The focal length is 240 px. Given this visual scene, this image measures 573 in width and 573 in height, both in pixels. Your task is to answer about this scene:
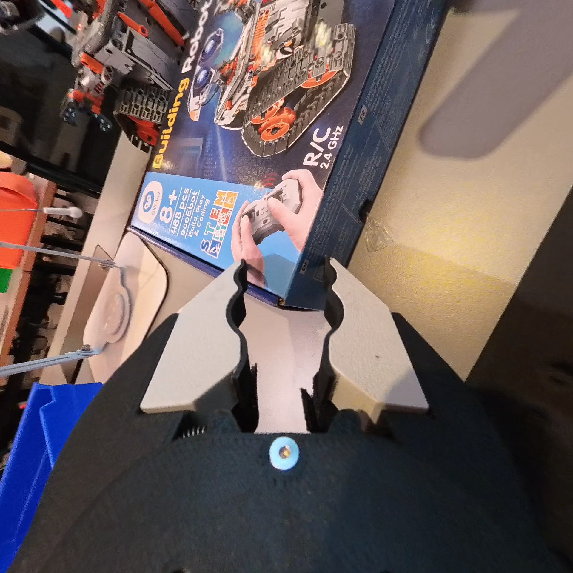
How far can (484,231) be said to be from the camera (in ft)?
0.44

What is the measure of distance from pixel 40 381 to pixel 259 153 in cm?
71.2

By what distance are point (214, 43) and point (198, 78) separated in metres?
0.03

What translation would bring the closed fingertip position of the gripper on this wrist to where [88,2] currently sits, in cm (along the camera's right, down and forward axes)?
(-18.0, -24.3, 6.7)

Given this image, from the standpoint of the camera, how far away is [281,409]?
0.623ft

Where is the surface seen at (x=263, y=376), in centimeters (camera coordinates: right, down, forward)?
(-1.9, 7.6, 20.4)

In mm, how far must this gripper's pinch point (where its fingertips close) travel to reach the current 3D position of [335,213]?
41

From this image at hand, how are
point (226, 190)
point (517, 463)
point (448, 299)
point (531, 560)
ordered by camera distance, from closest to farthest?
point (531, 560), point (517, 463), point (448, 299), point (226, 190)

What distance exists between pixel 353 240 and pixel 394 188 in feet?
0.15

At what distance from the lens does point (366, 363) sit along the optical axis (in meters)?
0.07

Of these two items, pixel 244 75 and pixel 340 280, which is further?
pixel 244 75

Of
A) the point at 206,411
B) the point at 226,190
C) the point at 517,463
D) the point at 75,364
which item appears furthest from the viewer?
the point at 75,364

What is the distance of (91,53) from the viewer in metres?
0.23

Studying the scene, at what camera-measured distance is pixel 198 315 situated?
0.299ft

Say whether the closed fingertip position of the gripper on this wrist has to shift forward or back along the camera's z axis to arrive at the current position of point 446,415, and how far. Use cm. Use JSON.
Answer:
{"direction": "back", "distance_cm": 9.2}

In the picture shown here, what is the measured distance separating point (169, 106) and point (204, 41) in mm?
64

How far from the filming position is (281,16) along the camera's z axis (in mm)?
162

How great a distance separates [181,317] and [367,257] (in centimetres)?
12.9

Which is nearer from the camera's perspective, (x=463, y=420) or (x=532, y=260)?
(x=463, y=420)

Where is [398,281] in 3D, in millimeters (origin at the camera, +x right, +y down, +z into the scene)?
(72, -3, 155)

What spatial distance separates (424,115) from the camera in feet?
0.53

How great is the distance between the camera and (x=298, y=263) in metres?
0.13

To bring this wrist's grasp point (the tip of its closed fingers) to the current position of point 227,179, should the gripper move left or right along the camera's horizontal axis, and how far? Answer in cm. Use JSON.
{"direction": "left", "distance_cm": 4.2}

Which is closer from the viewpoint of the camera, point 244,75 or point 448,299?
point 448,299

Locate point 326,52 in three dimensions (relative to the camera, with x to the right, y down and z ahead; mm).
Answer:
(23, -133, 137)

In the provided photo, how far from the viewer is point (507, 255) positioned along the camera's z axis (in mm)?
127
